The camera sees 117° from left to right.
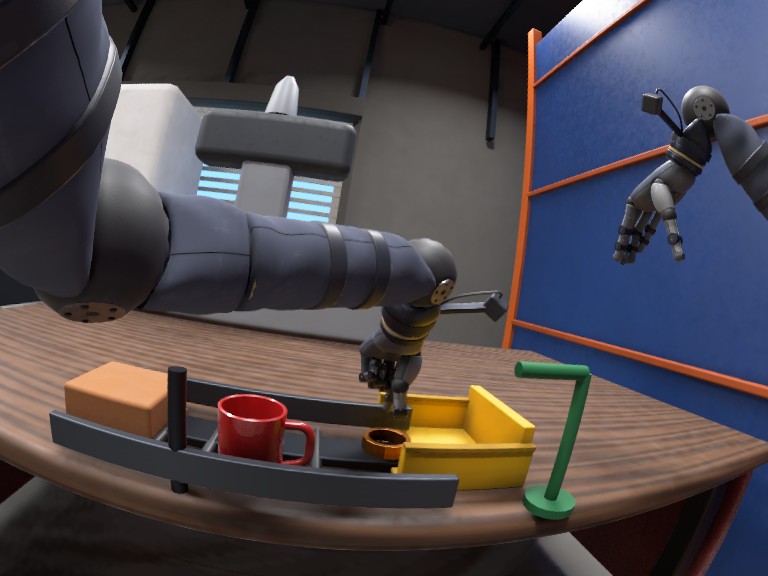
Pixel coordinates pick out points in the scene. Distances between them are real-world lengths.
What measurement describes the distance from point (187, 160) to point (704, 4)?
14.776ft

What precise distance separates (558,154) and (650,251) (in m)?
1.182

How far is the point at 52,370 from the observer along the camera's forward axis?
0.502 m

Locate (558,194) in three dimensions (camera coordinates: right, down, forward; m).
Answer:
(1.206, -0.646, 2.367)

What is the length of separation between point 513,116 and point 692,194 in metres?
4.206

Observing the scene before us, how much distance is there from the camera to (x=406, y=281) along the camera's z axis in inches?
13.25

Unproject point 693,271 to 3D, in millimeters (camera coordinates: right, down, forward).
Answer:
(1311, -70, 1223)

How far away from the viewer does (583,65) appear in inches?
80.73

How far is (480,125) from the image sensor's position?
478.8cm

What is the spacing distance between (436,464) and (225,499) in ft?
0.815

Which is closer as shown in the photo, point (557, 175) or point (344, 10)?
point (557, 175)

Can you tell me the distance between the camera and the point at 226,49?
419.0cm

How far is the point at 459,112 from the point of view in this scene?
4734 mm

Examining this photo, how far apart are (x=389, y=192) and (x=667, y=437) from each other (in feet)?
14.208

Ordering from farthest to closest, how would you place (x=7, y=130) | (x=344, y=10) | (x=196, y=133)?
(x=344, y=10)
(x=196, y=133)
(x=7, y=130)

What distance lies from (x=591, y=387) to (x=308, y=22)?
18.040 ft

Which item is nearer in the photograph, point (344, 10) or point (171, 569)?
point (171, 569)

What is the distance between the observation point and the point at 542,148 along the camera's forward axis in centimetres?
261.4

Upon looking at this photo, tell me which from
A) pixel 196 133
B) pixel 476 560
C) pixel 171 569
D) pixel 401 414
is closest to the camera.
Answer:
pixel 401 414

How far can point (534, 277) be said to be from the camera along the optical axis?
2588 millimetres

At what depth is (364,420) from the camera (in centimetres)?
57.4

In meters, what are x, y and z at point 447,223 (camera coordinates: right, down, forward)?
(0.819, -0.832, 4.775)
